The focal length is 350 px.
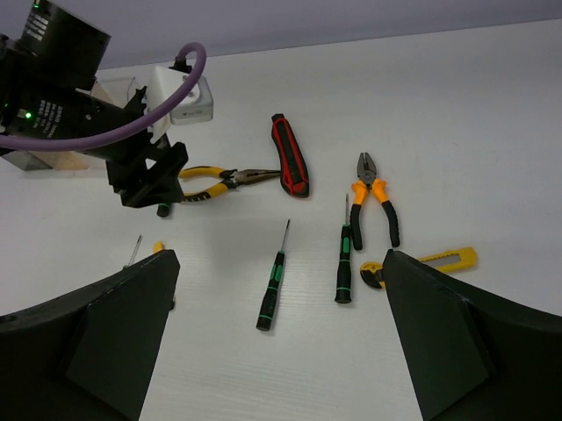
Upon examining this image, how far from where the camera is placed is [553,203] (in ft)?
1.278

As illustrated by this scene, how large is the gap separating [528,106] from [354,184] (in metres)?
0.260

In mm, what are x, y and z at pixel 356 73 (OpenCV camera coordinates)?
(130, -225, 568)

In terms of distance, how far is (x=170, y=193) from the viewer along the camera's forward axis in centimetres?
40.4

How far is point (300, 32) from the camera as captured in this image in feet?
2.061

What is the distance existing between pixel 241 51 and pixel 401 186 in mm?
440

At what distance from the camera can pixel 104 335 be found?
90mm

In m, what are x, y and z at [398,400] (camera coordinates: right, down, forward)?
(0.118, 0.187, 0.334)

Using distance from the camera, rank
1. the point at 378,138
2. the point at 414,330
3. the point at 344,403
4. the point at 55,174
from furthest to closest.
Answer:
the point at 55,174 > the point at 378,138 > the point at 344,403 > the point at 414,330

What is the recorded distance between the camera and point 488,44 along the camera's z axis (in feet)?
1.745

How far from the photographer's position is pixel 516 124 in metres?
0.451

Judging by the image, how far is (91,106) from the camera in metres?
0.303

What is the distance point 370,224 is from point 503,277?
0.152 meters

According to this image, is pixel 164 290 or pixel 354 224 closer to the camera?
pixel 164 290

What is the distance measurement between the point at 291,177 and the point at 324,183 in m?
0.046

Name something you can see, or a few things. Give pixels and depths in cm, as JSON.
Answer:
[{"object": "yellow knife", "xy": [435, 260], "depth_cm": 38.7}]

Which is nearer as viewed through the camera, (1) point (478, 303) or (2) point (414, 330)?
(1) point (478, 303)

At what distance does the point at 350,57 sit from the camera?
1.935 feet
